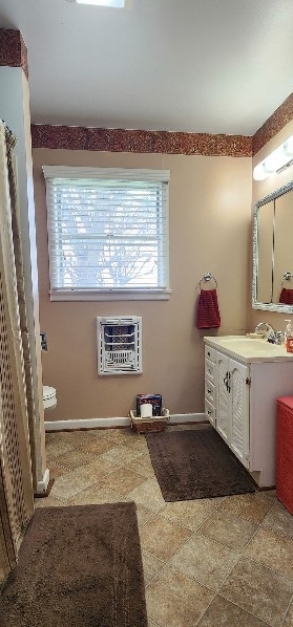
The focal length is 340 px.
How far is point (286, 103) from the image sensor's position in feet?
8.05

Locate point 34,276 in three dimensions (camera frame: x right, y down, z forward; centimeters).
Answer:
(-67, -22, 207)

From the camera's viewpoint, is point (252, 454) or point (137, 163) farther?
point (137, 163)

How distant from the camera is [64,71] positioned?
86.6 inches

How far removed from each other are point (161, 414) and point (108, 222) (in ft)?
5.71

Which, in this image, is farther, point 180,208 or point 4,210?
point 180,208

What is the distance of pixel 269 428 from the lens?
2038 mm

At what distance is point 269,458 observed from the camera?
206 centimetres

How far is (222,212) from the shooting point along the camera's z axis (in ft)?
10.1

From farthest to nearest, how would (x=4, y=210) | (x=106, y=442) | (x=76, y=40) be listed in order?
(x=106, y=442) → (x=76, y=40) → (x=4, y=210)

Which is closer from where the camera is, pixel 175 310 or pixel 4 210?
pixel 4 210

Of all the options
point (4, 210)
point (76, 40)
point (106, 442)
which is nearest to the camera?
point (4, 210)

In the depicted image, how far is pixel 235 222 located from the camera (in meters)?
3.10

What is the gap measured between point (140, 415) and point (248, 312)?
4.47 feet

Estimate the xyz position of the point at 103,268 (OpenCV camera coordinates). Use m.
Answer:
(-0.37, -0.38, 2.98)

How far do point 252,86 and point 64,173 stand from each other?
153 centimetres

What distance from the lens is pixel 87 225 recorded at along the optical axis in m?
2.94

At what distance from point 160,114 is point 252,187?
102cm

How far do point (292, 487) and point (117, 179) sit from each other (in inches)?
101

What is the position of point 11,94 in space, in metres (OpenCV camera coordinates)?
(-0.72, -1.16, 1.90)

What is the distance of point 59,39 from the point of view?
193cm

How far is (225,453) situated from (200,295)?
1.34 metres

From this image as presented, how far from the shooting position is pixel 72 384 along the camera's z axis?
3.01 meters
